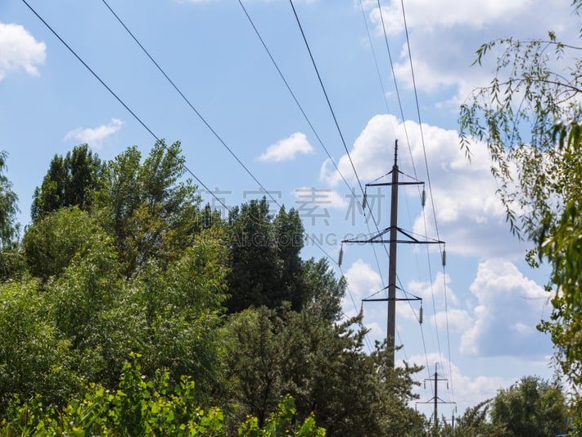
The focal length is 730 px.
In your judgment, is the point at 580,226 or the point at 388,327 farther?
the point at 388,327

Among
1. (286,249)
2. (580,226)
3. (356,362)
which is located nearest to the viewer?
(580,226)

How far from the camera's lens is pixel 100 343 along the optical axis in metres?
18.8

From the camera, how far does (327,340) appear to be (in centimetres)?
2351

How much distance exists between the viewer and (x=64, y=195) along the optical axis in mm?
47769

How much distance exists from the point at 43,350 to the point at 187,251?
42.3ft

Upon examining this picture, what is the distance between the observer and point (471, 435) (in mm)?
28208

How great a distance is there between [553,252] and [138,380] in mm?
5401

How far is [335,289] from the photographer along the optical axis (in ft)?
177

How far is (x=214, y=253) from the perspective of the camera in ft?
97.4

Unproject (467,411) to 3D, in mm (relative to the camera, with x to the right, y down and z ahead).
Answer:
(7595, 8265, 31492)

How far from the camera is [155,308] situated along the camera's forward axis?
23790 millimetres

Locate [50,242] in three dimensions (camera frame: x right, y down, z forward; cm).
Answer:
(-1080, 107, 3279)

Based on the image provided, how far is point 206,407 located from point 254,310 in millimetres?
14045

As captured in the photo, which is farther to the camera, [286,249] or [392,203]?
[286,249]

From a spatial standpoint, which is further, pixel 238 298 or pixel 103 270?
pixel 238 298

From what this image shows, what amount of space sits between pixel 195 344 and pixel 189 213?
18602mm

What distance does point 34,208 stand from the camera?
1834 inches

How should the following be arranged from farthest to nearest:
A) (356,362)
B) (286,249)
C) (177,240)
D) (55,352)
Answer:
(286,249) → (177,240) → (356,362) → (55,352)

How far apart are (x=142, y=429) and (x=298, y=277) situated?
37910mm

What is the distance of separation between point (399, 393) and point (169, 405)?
1829 centimetres

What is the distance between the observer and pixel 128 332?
1962 centimetres

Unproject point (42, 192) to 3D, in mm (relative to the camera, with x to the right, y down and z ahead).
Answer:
(-15873, -1676, 46764)
